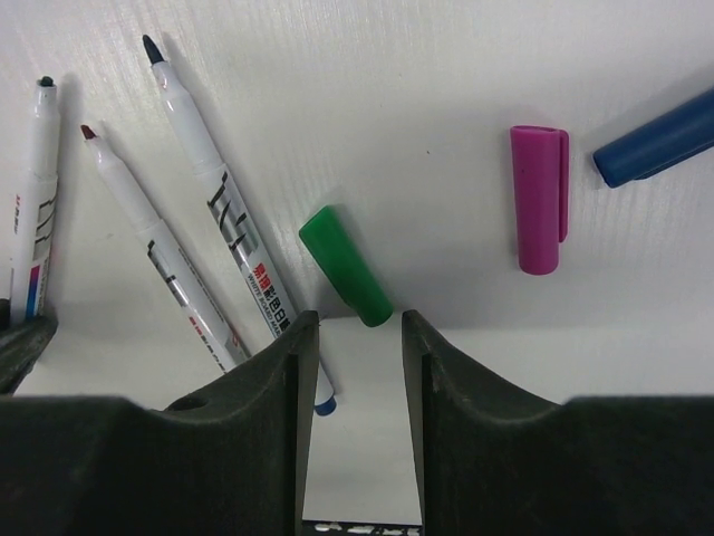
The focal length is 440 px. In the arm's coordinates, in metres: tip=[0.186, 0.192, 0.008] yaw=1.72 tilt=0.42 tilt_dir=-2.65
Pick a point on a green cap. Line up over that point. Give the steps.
Green cap: at (324, 235)
Where the gripper would land: (360, 320)
Error right in the image ≈ -0.010 m
Error up in the image ≈ 0.034 m
Image right, in the arm's axes = (cos(yaw), sin(yaw)) = (cos(1.72), sin(1.72)) = (-0.149, 0.989)
Image up, in the arm's axes = (-sin(yaw), cos(yaw)) = (-0.989, -0.149)
Move = error right × image right + error up × image up = -0.010 × (-0.149, 0.989) + 0.034 × (-0.989, -0.149) = (-0.032, -0.015) m
Goal = tip + move = (0.186, 0.192) + (-0.032, -0.015) = (0.154, 0.177) m
Distance to move = √((-0.032)² + (-0.015)²) = 0.035 m
Lined up before the move (within 0.02 m)? 0.035 ≥ 0.02, so no
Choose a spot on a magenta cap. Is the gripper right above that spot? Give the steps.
Magenta cap: at (539, 147)
Where the gripper would land: (360, 320)
Error right in the image ≈ 0.046 m
Error up in the image ≈ 0.061 m
Image right, in the arm's axes = (cos(yaw), sin(yaw)) = (cos(1.72), sin(1.72)) = (-0.149, 0.989)
Image up, in the arm's axes = (-sin(yaw), cos(yaw)) = (-0.989, -0.149)
Move = error right × image right + error up × image up = 0.046 × (-0.149, 0.989) + 0.061 × (-0.989, -0.149) = (-0.067, 0.036) m
Goal = tip + move = (0.186, 0.192) + (-0.067, 0.036) = (0.119, 0.228) m
Distance to move = √((-0.067)² + 0.036²) = 0.076 m
Lined up (within 0.02 m)? 0.076 ≥ 0.02, so no
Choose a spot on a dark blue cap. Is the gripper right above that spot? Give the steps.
Dark blue cap: at (683, 133)
Where the gripper would land: (360, 320)
Error right in the image ≈ 0.079 m
Error up in the image ≈ 0.065 m
Image right, in the arm's axes = (cos(yaw), sin(yaw)) = (cos(1.72), sin(1.72)) = (-0.149, 0.989)
Image up, in the arm's axes = (-sin(yaw), cos(yaw)) = (-0.989, -0.149)
Move = error right × image right + error up × image up = 0.079 × (-0.149, 0.989) + 0.065 × (-0.989, -0.149) = (-0.076, 0.068) m
Goal = tip + move = (0.186, 0.192) + (-0.076, 0.068) = (0.110, 0.260) m
Distance to move = √((-0.076)² + 0.068²) = 0.102 m
Lined up (within 0.02 m)? 0.102 ≥ 0.02, so no
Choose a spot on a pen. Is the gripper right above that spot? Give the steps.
Pen: at (172, 262)
Where the gripper would land: (360, 320)
Error right in the image ≈ -0.063 m
Error up in the image ≈ 0.020 m
Image right, in the arm's axes = (cos(yaw), sin(yaw)) = (cos(1.72), sin(1.72)) = (-0.149, 0.989)
Image up, in the arm's axes = (-sin(yaw), cos(yaw)) = (-0.989, -0.149)
Move = error right × image right + error up × image up = -0.063 × (-0.149, 0.989) + 0.020 × (-0.989, -0.149) = (-0.010, -0.065) m
Goal = tip + move = (0.186, 0.192) + (-0.010, -0.065) = (0.176, 0.127) m
Distance to move = √((-0.010)² + (-0.065)²) = 0.066 m
Lined up (within 0.02 m)? 0.066 ≥ 0.02, so no
